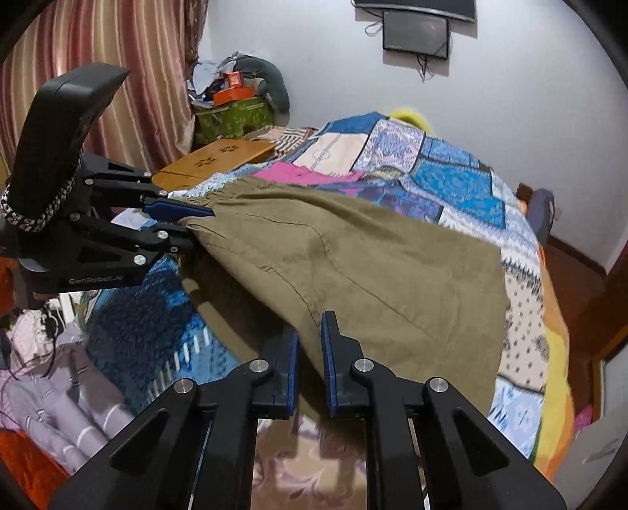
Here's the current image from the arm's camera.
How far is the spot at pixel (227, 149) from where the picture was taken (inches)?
34.3 in.

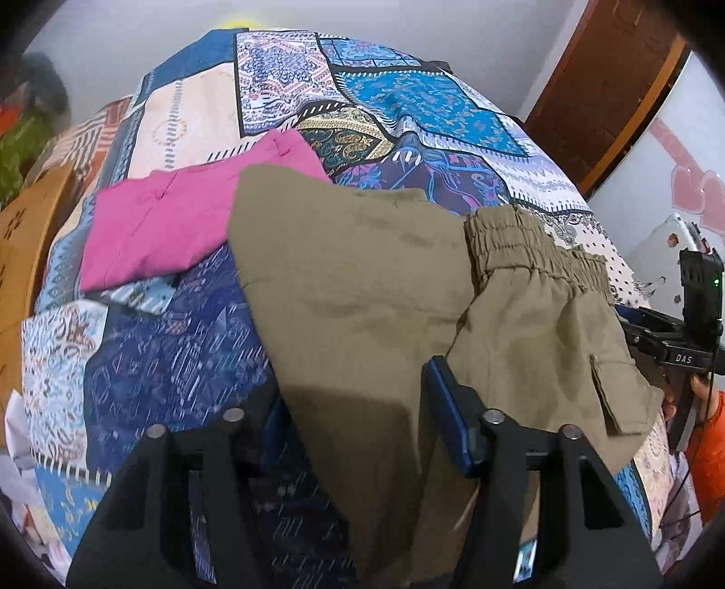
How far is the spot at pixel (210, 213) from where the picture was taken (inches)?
8.4 in.

